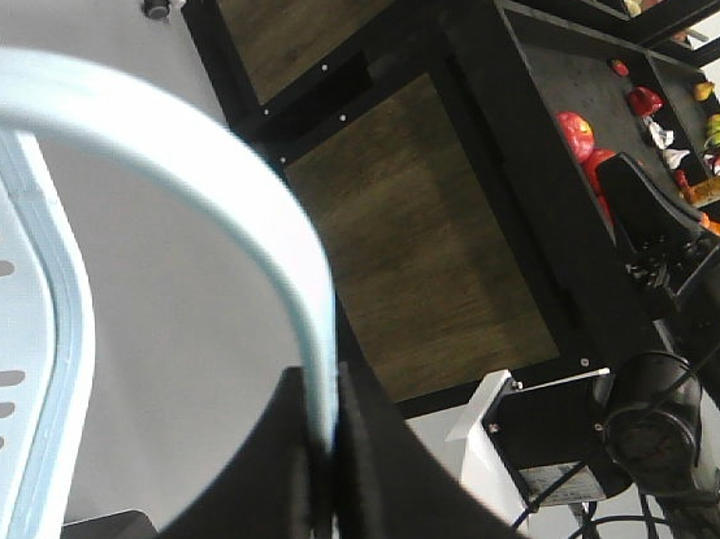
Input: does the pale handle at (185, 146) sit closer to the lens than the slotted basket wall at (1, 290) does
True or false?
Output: True.
